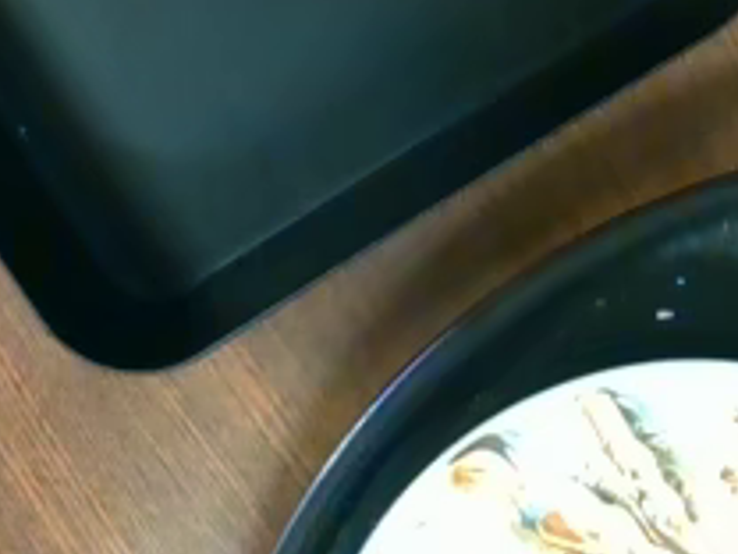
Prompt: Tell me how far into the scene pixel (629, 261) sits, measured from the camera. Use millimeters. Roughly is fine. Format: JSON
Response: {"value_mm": 295}

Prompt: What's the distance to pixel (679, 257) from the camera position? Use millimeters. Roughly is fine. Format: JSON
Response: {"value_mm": 301}

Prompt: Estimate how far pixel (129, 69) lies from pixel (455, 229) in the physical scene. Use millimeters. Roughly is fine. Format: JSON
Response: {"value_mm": 93}

